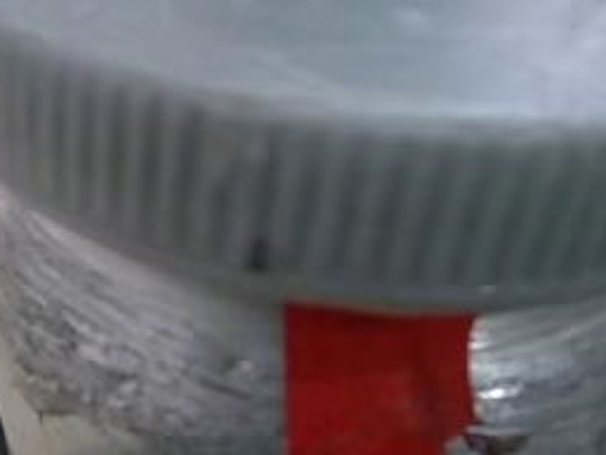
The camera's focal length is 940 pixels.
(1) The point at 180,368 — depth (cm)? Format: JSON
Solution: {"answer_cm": 5.3}
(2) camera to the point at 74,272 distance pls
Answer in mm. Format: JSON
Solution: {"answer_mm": 54}
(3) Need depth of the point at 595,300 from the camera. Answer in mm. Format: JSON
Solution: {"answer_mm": 57}
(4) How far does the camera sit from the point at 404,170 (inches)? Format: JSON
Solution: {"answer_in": 2.0}
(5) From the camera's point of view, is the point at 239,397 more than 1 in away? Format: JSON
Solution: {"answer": true}
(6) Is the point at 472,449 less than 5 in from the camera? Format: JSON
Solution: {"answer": true}
